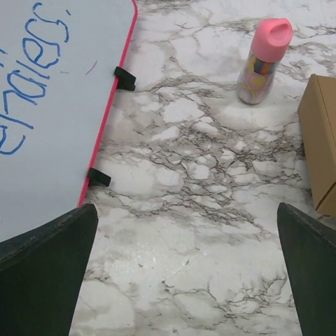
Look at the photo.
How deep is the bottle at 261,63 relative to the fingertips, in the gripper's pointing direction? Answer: Estimated 254 millimeters.
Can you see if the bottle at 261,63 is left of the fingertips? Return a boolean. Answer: False
